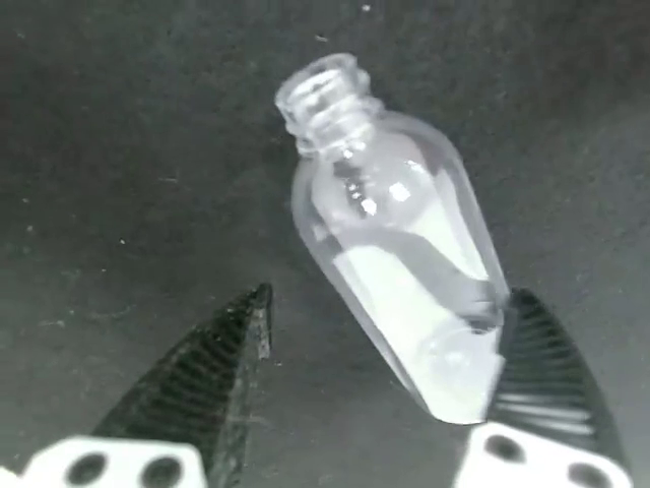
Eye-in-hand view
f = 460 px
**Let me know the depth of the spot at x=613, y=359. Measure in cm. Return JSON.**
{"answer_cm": 21.3}

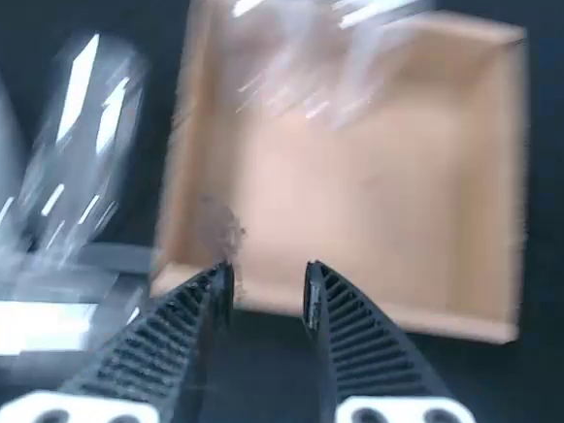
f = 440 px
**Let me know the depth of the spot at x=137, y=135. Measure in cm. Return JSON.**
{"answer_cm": 22.7}

